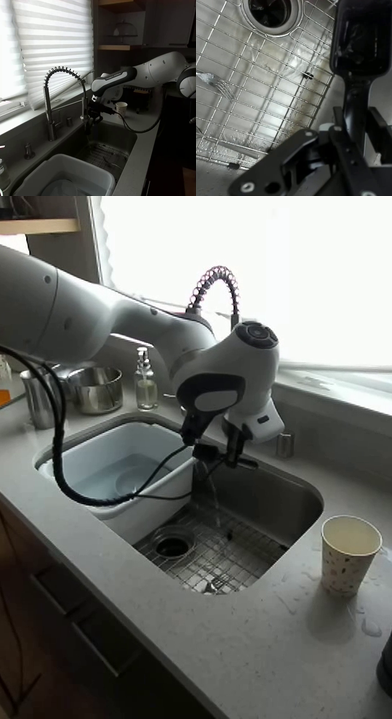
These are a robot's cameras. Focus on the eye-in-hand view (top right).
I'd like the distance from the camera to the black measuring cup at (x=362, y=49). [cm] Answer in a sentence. The black measuring cup at (x=362, y=49) is at a depth of 14.9 cm.
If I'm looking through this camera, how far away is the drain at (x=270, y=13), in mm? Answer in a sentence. The depth of the drain at (x=270, y=13) is 435 mm.
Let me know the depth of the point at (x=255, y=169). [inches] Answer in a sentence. The point at (x=255, y=169) appears at a camera distance of 3.6 in.
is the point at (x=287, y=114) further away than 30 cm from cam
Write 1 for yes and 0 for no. 1
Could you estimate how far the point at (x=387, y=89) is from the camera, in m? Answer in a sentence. From the viewpoint of this photo, the point at (x=387, y=89) is 0.300 m away.
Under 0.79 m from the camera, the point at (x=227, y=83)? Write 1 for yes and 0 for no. 1
